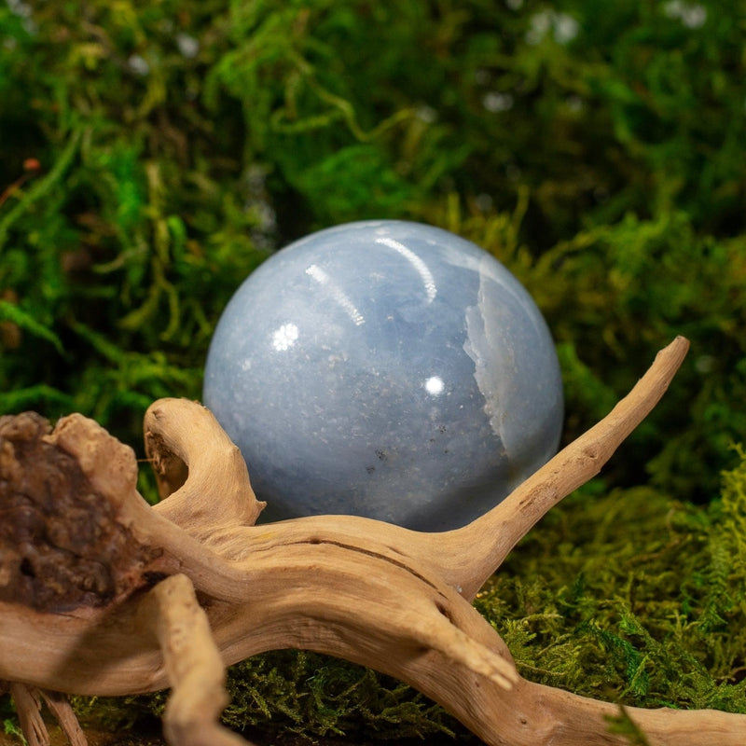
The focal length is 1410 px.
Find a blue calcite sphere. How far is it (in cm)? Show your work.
Location: (386, 377)
Opposite edges: (210, 354), (559, 399)
Size in pixels = √((559 - 210)² + (399 - 354)²) = 352 px
True size ≈ 6.4 cm
Distance = focal length × true size / size in pixels = 1410 × 6.4 / 352 = 25.6 cm
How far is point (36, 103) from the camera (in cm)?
33.0
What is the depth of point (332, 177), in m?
0.336
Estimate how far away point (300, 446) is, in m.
0.252
